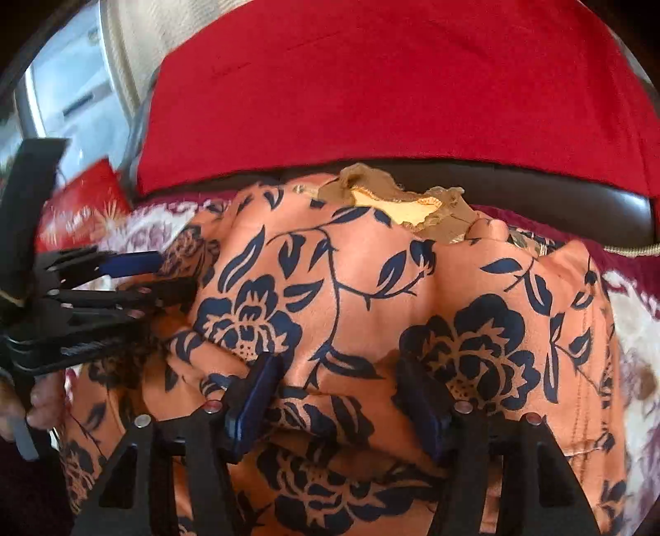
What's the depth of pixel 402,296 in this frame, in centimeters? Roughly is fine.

About 12 cm from the camera.

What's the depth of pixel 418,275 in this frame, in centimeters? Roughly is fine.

About 12 cm from the camera.

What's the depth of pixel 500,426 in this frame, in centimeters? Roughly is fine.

About 6 cm from the camera.

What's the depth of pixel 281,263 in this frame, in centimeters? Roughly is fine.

About 14 cm from the camera.

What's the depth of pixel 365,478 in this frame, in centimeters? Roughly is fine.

About 8 cm from the camera.

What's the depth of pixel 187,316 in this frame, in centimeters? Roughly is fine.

About 15 cm from the camera.

